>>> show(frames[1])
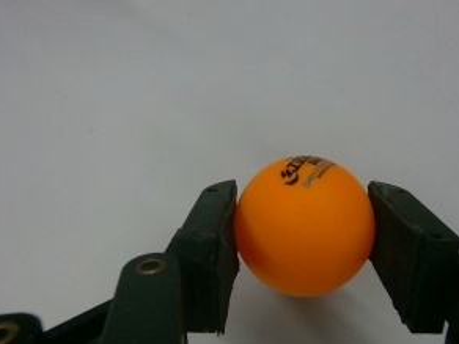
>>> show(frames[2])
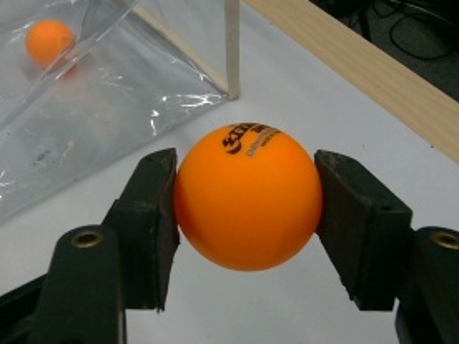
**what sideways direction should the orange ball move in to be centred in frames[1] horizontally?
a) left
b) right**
a

